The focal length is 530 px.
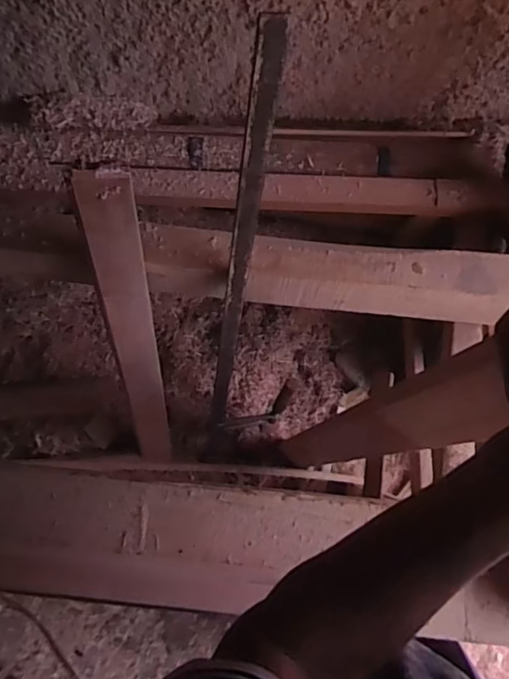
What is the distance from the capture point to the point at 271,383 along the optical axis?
1293mm

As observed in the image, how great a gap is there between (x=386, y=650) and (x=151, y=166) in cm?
70.5

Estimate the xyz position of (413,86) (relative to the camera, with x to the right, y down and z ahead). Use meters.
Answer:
(0.245, -0.389, 0.792)

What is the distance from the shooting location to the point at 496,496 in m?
0.34

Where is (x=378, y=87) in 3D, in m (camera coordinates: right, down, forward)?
(0.191, -0.390, 0.796)

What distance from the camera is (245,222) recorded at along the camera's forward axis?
0.61 metres

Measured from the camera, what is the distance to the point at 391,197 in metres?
0.82

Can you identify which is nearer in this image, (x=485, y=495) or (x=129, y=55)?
(x=485, y=495)

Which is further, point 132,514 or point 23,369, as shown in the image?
point 23,369

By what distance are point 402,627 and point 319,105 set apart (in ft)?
2.46

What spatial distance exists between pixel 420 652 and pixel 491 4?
2.442 feet

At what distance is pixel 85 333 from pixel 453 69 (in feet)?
2.91

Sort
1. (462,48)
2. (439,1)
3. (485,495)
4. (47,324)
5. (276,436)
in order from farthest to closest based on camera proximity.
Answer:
(276,436)
(47,324)
(462,48)
(439,1)
(485,495)

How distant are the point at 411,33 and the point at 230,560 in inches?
28.07

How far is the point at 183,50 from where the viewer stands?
2.398 ft

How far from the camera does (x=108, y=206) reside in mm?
585

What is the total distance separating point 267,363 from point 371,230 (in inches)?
15.94

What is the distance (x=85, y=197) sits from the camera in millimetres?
561

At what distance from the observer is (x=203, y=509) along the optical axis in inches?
25.89

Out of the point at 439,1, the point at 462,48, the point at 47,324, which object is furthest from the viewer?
the point at 47,324

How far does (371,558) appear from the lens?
0.37 metres

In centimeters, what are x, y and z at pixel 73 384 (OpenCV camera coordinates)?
(-39.2, 9.6, 116.3)

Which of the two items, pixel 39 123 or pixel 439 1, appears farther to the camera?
pixel 39 123
